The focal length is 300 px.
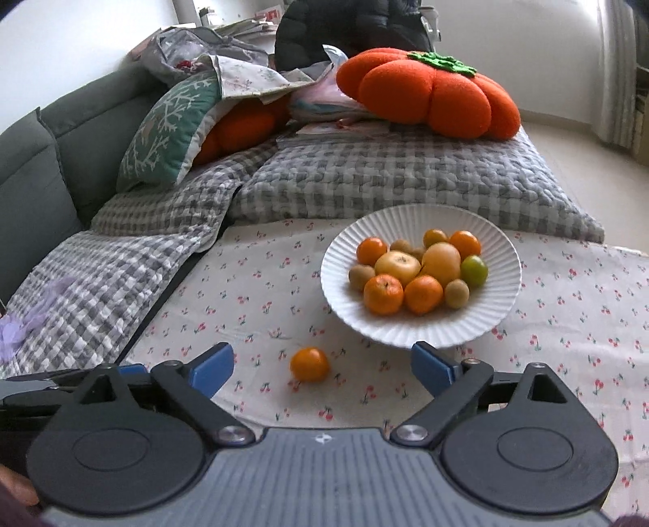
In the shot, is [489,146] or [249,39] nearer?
[489,146]

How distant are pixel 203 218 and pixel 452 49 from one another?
7.130 ft

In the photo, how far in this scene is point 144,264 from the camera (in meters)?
0.41

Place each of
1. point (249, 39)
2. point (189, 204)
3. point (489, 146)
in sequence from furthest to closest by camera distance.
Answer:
point (249, 39), point (189, 204), point (489, 146)

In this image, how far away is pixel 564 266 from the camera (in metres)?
0.29

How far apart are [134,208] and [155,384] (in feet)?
2.21

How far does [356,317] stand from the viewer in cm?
27.3

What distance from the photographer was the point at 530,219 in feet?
1.11

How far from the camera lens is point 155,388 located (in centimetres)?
7.7

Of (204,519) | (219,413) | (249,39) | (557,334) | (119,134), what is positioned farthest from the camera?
(249,39)

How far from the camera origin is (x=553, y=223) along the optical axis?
32.3 cm

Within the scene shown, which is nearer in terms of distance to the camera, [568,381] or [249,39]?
[568,381]

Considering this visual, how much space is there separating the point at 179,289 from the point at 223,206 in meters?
0.16

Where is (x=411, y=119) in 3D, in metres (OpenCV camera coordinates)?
(0.147, -0.257, 0.434)

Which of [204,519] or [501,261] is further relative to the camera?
[501,261]

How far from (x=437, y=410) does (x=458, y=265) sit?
241 mm

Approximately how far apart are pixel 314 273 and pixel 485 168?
0.950 ft

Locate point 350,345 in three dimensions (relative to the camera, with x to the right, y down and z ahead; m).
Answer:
(0.029, 0.070, 0.296)

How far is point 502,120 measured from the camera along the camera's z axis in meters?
0.40

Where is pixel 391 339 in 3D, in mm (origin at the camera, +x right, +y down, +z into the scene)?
(57, 53, 241)

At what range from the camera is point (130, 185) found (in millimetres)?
649

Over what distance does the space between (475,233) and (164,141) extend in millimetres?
567

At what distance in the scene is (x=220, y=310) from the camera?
14.67 inches
